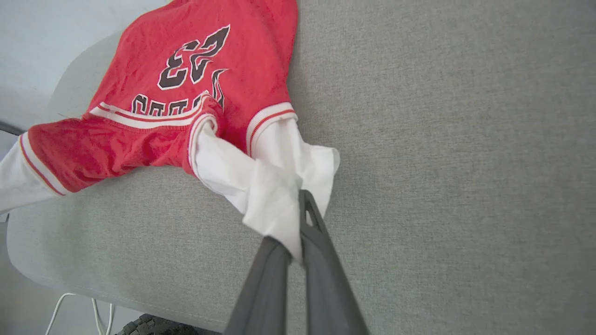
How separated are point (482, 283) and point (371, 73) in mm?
174

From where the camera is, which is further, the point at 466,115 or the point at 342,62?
the point at 342,62

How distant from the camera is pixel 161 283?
0.233 m

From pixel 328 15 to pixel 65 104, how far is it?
1.642ft

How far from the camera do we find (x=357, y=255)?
0.564ft

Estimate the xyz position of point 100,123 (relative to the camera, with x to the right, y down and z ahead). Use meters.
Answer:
(-0.226, -0.051, 0.263)

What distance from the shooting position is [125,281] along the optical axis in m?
0.252

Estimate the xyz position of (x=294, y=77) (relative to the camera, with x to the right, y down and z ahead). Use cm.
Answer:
(0.0, -8.7, 22.4)

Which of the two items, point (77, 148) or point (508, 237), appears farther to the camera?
point (77, 148)

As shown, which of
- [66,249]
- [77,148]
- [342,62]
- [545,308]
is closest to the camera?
[545,308]

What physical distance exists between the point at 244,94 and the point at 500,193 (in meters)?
0.205

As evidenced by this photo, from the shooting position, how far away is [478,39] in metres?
0.177

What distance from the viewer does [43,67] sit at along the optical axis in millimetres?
785

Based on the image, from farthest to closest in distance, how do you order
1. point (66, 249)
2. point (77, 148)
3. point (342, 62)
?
point (66, 249)
point (77, 148)
point (342, 62)

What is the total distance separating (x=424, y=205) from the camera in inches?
6.37

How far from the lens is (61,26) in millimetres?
615

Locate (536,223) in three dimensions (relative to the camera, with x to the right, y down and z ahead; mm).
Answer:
(153, 36, 138)

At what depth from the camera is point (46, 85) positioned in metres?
0.896

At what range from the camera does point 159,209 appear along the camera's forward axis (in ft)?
0.815

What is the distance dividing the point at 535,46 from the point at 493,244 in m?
0.152

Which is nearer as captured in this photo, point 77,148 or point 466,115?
point 466,115

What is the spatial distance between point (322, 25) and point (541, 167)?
0.217 meters
